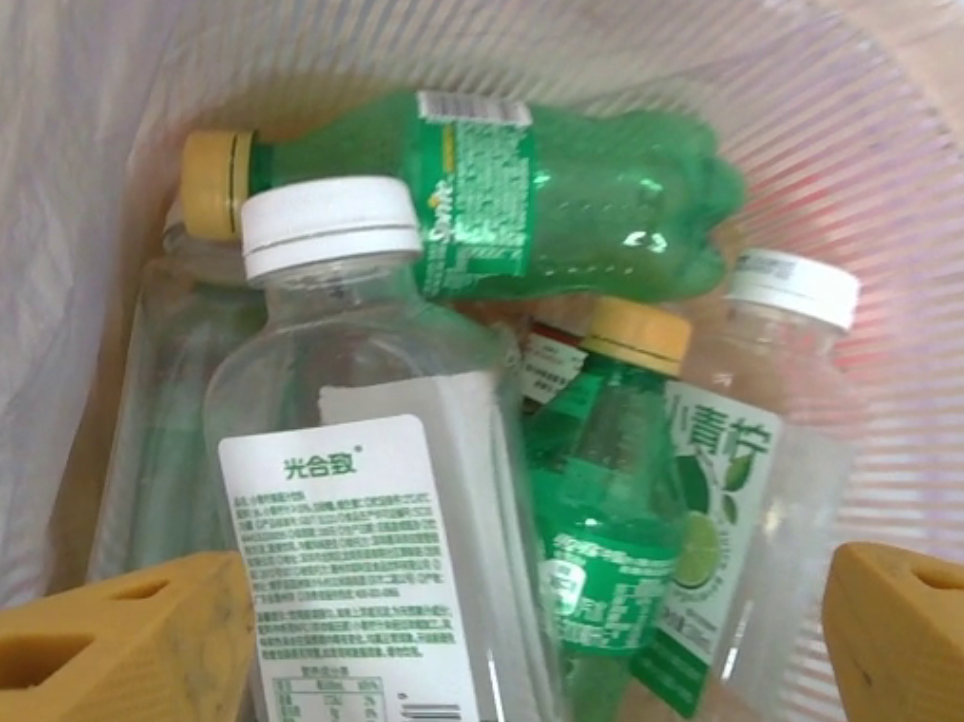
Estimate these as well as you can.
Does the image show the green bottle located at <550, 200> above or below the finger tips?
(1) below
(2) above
2

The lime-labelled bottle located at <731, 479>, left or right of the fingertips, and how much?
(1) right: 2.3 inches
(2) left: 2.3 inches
1

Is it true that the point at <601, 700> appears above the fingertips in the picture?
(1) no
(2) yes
1

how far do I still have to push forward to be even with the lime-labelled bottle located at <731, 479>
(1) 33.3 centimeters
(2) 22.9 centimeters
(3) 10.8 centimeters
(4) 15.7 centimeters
3

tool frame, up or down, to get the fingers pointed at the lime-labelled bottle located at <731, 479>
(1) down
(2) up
1

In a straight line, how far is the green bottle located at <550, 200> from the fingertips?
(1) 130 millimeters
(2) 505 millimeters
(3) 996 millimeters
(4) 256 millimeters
1

